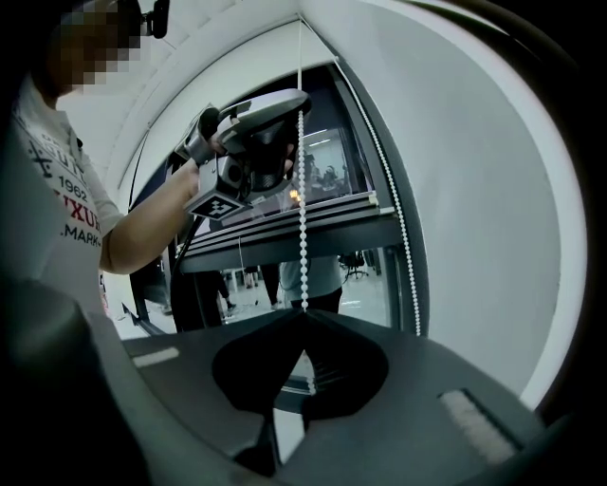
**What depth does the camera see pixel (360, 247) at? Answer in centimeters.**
That's 31.8 centimeters.

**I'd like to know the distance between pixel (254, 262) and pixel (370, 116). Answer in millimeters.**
Close to 497 millimeters.

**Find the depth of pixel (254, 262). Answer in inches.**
I'd estimate 15.5 inches.

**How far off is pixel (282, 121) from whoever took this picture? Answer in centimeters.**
It's about 13.9 centimeters away.

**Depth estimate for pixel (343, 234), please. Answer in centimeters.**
32.8 centimeters, roughly.

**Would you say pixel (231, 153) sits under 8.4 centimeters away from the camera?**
no

